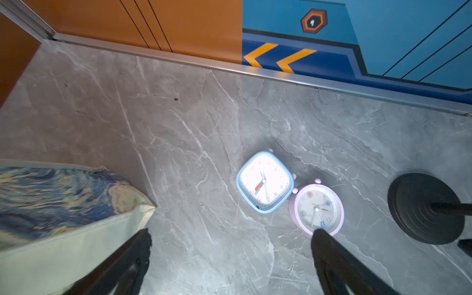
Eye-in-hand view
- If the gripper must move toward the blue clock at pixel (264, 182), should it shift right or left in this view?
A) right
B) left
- A
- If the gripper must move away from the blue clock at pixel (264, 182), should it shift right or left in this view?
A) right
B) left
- B
